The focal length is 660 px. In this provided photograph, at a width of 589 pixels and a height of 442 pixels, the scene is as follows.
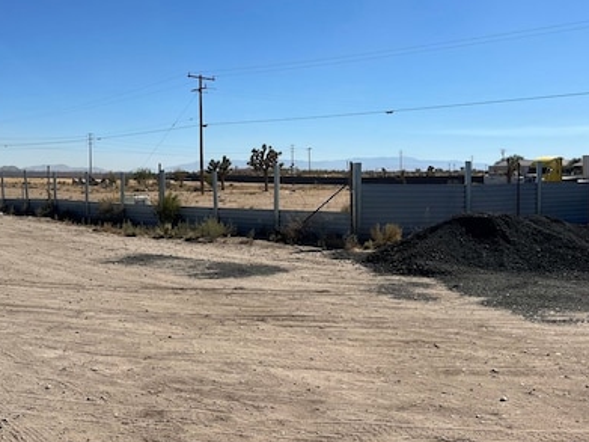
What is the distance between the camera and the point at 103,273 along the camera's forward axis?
13550 mm

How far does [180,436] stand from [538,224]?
13007mm

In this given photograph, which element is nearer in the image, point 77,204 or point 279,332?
point 279,332

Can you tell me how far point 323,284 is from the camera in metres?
12.6

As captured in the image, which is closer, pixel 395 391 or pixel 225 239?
pixel 395 391

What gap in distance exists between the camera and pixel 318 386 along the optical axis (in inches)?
252

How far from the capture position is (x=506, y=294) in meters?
11.4

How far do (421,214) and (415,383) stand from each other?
13.2m

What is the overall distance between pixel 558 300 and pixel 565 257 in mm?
3907

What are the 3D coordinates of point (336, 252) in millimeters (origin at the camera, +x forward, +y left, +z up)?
(17252, -1065, -811)

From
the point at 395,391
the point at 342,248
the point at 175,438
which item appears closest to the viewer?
the point at 175,438

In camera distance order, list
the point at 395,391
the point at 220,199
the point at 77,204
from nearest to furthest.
1. the point at 395,391
2. the point at 77,204
3. the point at 220,199

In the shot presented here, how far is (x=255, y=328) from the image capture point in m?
8.89

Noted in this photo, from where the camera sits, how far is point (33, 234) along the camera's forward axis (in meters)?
22.0

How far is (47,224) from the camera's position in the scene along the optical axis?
2693 cm

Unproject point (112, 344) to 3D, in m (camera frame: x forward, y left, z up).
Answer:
(7.85, 2.19, -1.48)

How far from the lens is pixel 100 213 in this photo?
2635 cm

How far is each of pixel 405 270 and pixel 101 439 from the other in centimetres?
958

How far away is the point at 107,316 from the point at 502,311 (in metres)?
5.77

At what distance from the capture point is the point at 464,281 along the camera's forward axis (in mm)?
12690

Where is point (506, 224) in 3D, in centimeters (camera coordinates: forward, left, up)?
(1563, -484, -6)

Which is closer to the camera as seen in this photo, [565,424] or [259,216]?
[565,424]

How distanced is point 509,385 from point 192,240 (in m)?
14.8
